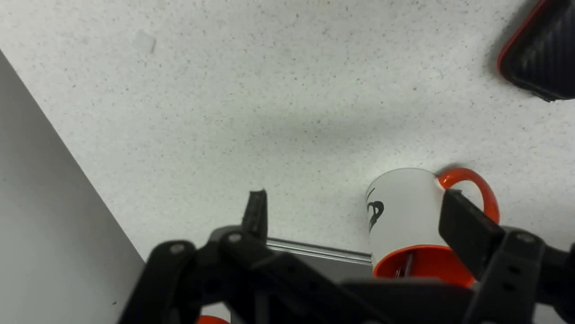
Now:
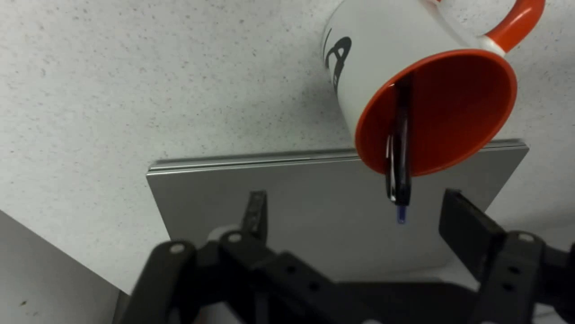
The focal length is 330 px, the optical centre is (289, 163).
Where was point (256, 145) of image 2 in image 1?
[309, 238]
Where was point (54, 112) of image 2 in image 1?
[188, 193]
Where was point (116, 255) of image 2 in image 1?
hidden
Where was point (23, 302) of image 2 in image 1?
[113, 303]
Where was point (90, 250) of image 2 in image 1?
hidden
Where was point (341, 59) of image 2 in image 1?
[375, 215]
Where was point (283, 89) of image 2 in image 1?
[335, 210]
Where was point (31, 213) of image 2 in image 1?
[144, 244]
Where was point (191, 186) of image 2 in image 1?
hidden
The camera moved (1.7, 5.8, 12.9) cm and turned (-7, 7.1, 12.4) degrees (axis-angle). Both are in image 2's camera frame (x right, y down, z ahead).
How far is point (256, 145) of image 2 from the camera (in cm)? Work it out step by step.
Match in image 1: (309, 238)
Lens distortion: small
Without the rotation = (309, 238) rotated by (7, -7.1, -12.4) degrees = (279, 195)
Parallax in y = 195 - 145 = 50 px
Pixels from centre = 195 - 163 = 32 px
Depth = (focal length * move down - pixels from centre * move ahead) / parallax = (330 * 5.8 - 32 * 12.9) / 50 = (1914 - 412.8) / 50 = 1501.2 / 50 = 30.0 cm
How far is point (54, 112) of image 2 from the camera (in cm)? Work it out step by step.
Match in image 1: (188, 193)
Lens distortion: small
Without the rotation = (188, 193) rotated by (7, -7.1, -12.4) degrees = (147, 180)
Parallax in x = 147 - 54 = 93 px
Pixels from centre = 147 - 289 = -142 px
Depth = (focal length * move right - pixels from centre * move ahead) / parallax = (330 * 1.7 - (-142) * 12.9) / 93 = (561 - (-1831.8)) / 93 = 2392.8 / 93 = 25.7 cm
